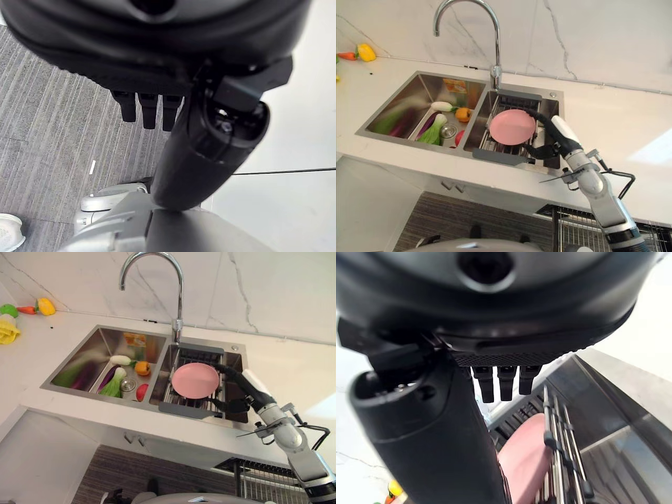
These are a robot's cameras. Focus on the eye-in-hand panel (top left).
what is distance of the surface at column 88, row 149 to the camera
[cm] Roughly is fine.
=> 59 cm.
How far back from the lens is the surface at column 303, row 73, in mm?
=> 277 mm.
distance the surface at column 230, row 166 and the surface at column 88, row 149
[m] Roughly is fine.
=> 0.63 m.
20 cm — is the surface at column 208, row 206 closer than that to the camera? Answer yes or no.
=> No.
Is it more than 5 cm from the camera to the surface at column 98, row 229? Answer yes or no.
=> Yes.
